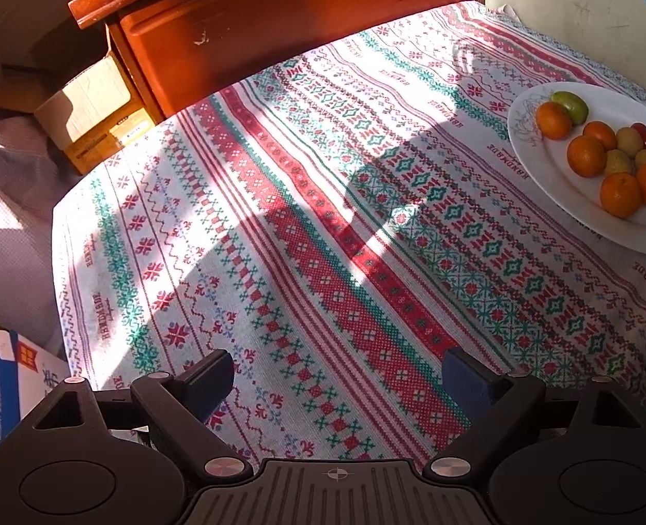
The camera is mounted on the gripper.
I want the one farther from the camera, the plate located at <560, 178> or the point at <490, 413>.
The plate located at <560, 178>, I'd say.
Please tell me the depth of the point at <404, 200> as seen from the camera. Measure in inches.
Depth: 9.9 inches.
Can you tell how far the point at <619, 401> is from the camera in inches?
Around 2.8 inches.
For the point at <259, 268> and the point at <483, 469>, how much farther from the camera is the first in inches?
Roughly 7.0 inches.
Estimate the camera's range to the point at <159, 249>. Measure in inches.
Approximately 10.4 inches.
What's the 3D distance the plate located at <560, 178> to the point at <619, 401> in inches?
About 8.2 inches apart.
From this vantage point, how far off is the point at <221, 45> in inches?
Approximately 12.5 inches.
